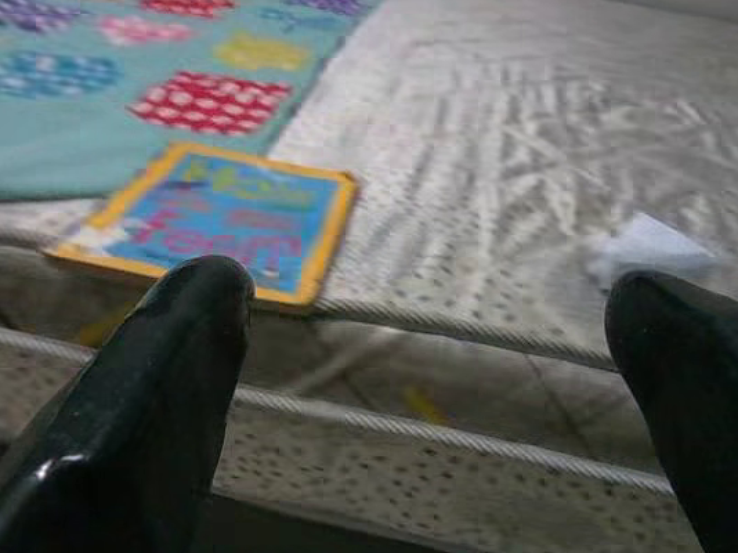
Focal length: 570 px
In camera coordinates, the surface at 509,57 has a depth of 85.0 centimeters.
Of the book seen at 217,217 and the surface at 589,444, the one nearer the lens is the surface at 589,444.
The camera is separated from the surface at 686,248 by 39.0 centimeters.
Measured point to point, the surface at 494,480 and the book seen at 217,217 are 27.0 centimeters apart.
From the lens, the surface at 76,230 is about 37.6 centimeters away.
